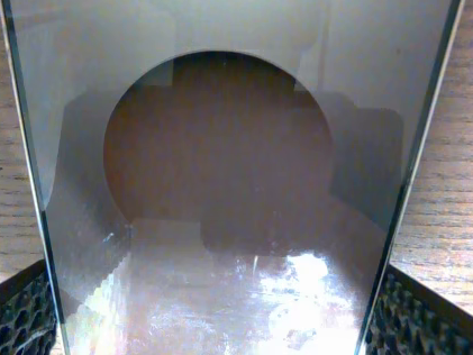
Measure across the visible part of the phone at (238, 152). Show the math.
Actual size ~ 7.9 cm
Opposite edges: (26, 152), (419, 152)
Size in pixels = 419 - 26 = 393 px
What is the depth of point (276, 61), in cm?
6.5
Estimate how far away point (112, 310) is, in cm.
9.0
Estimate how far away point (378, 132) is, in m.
0.070
